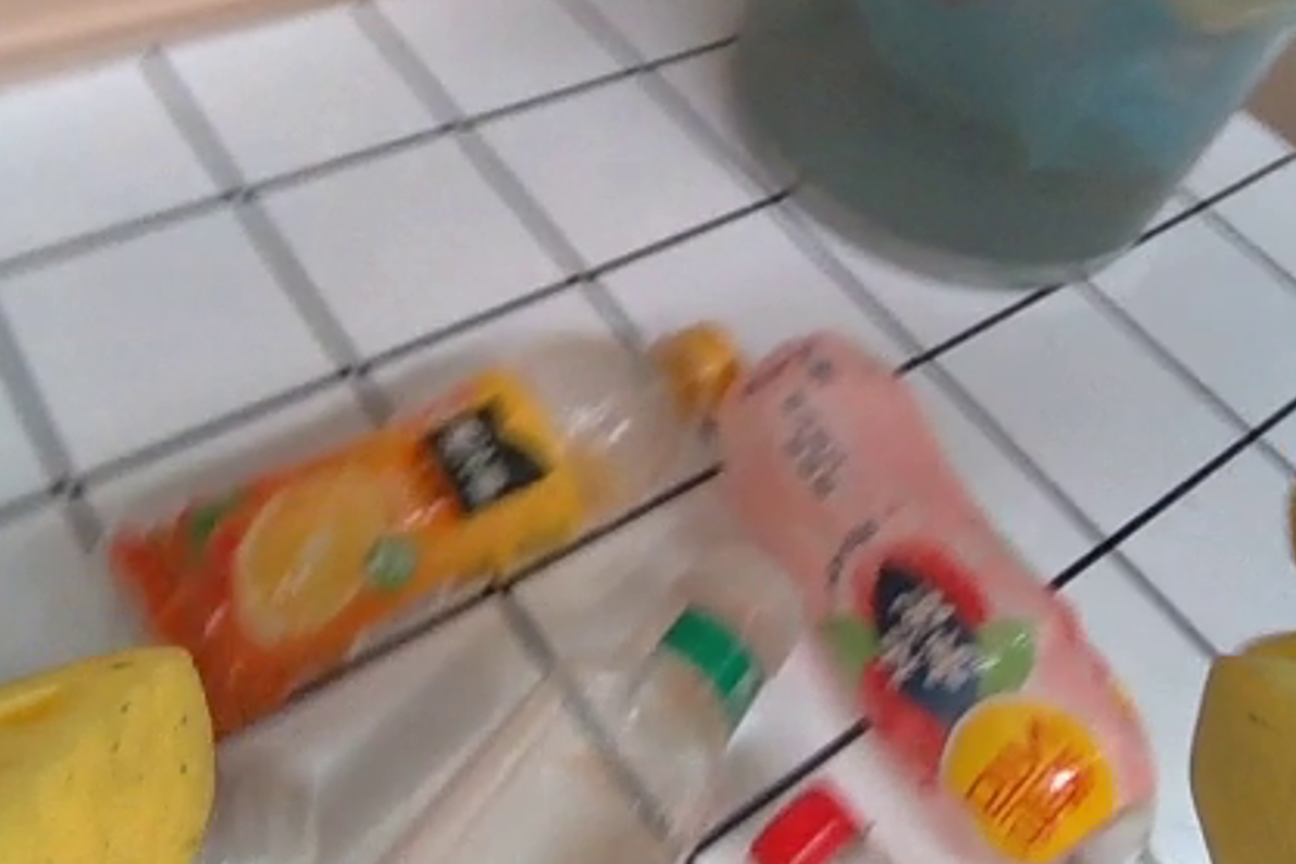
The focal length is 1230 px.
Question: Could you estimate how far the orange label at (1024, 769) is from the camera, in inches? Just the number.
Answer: 12.8

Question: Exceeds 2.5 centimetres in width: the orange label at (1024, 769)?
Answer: yes

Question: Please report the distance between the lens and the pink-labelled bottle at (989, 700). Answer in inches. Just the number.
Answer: 13.2

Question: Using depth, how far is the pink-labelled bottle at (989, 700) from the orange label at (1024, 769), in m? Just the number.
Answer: 0.019

